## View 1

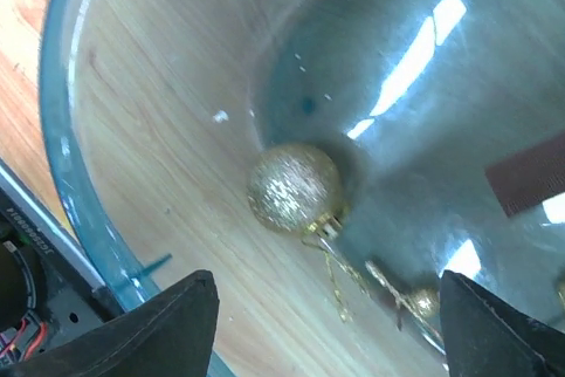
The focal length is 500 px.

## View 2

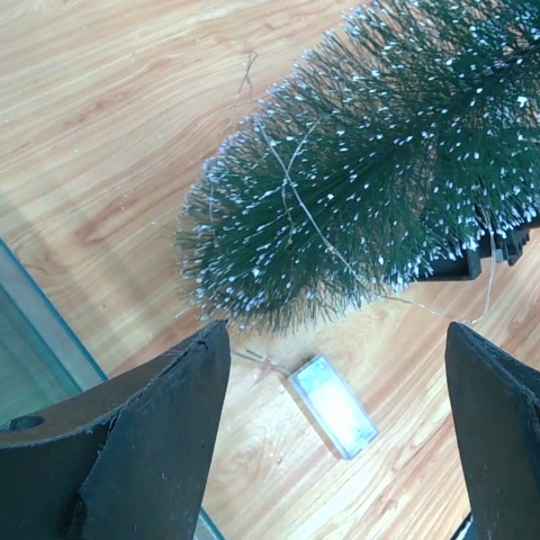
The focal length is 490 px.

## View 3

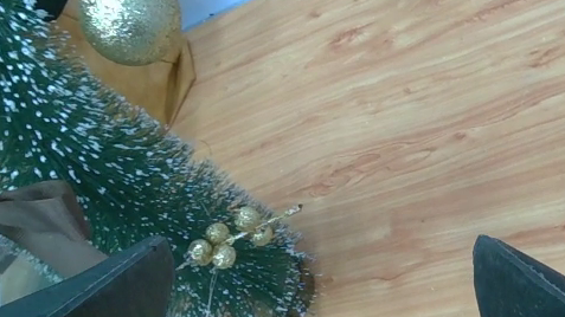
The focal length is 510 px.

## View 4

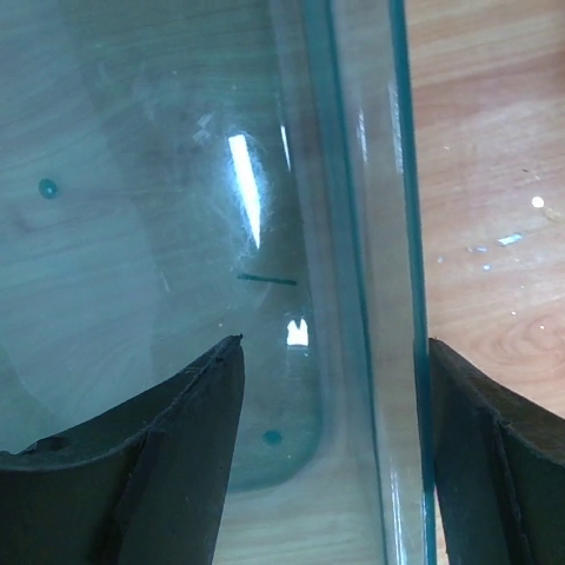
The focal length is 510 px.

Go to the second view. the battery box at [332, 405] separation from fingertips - 23cm.
